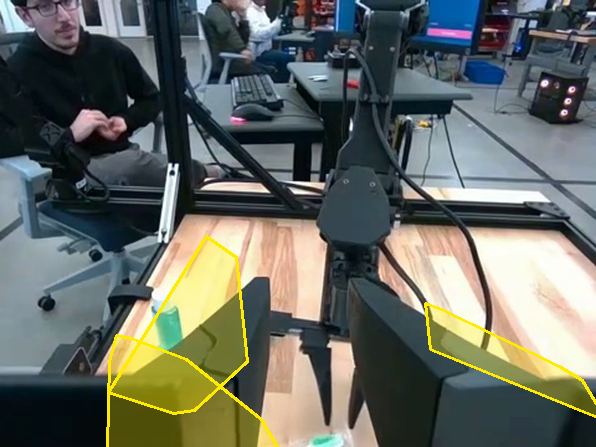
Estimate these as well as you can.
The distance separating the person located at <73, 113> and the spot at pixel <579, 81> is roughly 529 cm.
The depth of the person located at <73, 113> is 139 cm.
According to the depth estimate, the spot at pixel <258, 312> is 8 cm from the camera.
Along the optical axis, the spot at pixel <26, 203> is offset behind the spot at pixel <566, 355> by 91 cm.
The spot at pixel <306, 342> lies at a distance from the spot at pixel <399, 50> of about 33 cm.
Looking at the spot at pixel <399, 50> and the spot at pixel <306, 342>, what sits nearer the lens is the spot at pixel <306, 342>.
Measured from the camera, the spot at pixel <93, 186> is 81 cm away.
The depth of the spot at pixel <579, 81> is 472 cm.
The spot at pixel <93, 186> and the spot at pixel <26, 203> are 85 cm apart.
